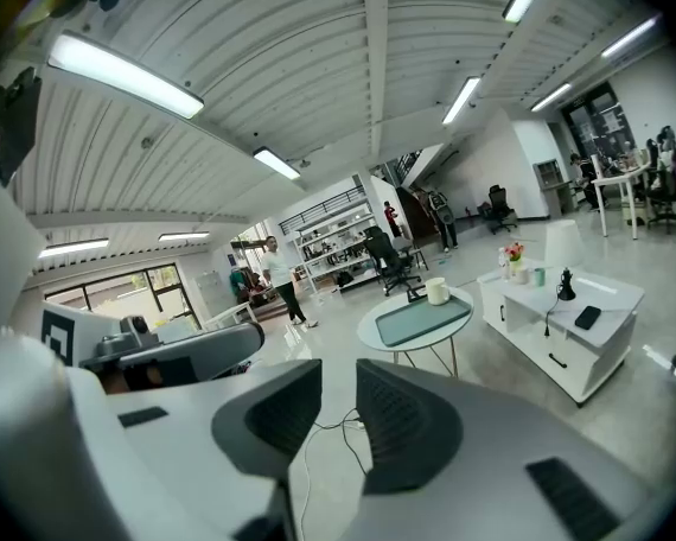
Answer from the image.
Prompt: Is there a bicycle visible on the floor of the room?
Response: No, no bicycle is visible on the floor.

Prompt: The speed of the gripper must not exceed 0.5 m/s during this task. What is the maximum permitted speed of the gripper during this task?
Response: The maximum permitted speed of the gripper is 0.5 m/s.

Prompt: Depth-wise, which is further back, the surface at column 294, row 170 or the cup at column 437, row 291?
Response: The surface at column 294, row 170 is the more distant one.

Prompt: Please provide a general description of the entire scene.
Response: The photograph shows a bright, spacious indoor workspace with a white ribbed ceiling and long ceiling lights, viewed from behind a gripper with dark jaws. Small white furniture stands in the foreground, while office chairs, shelves and several people are visible farther back.

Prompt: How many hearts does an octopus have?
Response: Three hearts

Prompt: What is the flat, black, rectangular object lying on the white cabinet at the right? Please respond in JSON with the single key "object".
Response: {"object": "smartphone"}

